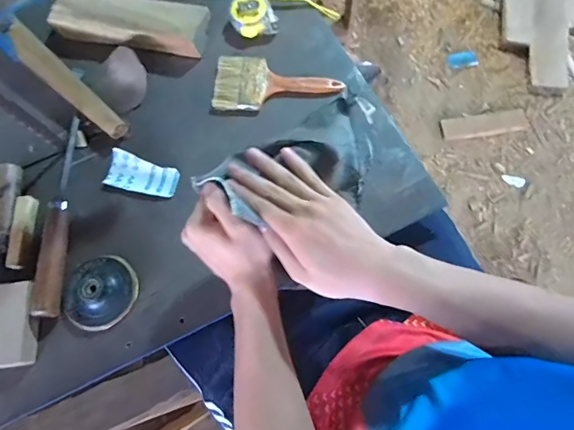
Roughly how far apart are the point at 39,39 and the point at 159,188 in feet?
1.077

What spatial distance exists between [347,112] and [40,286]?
42.1 cm

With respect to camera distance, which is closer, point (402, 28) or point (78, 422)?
point (78, 422)

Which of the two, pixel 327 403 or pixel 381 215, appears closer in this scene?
pixel 327 403

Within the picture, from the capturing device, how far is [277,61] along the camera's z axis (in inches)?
25.76

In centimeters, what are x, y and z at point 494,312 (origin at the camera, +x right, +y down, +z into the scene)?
(17.7, 8.3, 35.3)

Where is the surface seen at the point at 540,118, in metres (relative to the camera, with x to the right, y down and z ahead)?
(0.874, -0.331, 1.426)

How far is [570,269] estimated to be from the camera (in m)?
1.236

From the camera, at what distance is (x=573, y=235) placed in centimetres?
127.5

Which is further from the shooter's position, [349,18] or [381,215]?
[349,18]

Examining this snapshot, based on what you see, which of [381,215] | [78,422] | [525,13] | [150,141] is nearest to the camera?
[381,215]

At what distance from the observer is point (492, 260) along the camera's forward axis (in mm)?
1273

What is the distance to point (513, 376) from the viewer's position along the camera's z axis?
0.331 m

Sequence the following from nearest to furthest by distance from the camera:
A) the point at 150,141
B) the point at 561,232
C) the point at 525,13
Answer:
the point at 150,141, the point at 561,232, the point at 525,13

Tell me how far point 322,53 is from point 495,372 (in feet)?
1.647

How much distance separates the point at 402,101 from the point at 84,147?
1.192m

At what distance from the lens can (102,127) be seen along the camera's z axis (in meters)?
0.580

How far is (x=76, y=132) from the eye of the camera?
1.912 ft

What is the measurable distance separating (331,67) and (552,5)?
140.9 cm

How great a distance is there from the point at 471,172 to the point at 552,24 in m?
0.689

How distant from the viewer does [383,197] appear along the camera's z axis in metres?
0.549

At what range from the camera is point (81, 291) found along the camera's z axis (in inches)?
19.81

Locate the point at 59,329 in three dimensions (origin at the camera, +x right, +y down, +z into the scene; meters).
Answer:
(-0.286, 0.143, 0.519)
